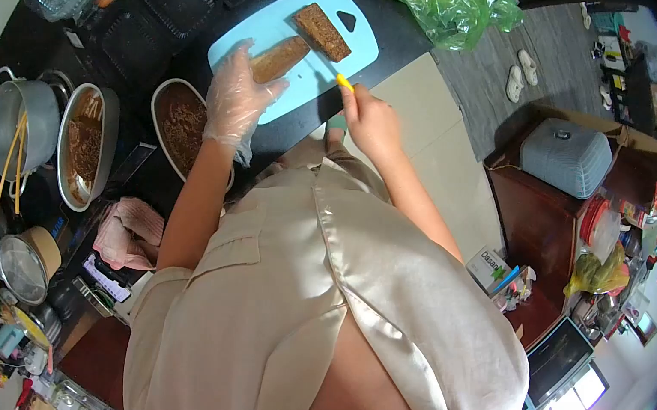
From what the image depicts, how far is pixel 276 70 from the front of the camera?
1.220ft

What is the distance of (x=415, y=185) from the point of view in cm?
37.9

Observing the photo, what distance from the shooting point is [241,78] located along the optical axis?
0.32 metres

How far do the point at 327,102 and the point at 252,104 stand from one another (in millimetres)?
167

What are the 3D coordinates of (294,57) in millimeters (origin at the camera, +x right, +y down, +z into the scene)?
(-49, -240, 378)

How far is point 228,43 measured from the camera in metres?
0.37

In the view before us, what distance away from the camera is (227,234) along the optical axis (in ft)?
0.73

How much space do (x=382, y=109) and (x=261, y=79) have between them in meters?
0.19

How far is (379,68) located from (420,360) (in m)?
0.46

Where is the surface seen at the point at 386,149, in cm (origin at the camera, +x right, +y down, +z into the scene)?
(8.2, -7.8, 36.1)

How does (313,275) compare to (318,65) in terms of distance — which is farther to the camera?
(318,65)

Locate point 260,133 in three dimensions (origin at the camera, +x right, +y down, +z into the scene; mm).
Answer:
(-121, -130, 454)

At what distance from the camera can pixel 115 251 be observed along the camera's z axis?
1.335 feet

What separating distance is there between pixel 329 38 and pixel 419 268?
0.37m

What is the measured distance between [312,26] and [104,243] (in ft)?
1.91

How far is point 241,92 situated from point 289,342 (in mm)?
312

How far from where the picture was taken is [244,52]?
0.33 m

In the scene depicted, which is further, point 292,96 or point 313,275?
point 292,96

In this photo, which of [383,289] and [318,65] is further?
[318,65]

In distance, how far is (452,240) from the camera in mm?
389

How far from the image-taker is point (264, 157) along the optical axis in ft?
1.55
